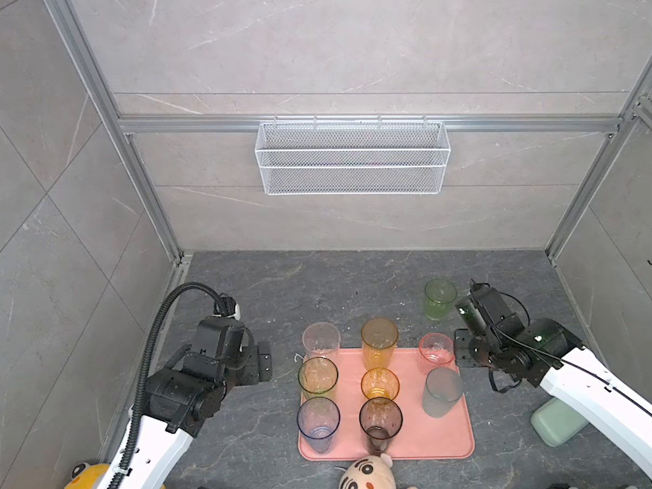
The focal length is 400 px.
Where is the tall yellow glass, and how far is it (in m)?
(378, 346), 0.854 m
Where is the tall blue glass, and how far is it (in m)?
(320, 425), 0.857 m
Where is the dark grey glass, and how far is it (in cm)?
(379, 426), 86.6 cm
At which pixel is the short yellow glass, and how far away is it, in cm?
(377, 381), 91.0 cm
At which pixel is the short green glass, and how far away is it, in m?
(437, 304), 1.015 m
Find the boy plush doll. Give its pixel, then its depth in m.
(368, 482), 0.728 m
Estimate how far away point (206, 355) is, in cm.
52.8
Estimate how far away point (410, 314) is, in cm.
108.9
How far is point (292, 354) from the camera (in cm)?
100.5
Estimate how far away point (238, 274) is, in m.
1.18
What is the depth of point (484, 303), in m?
0.58
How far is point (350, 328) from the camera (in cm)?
105.9
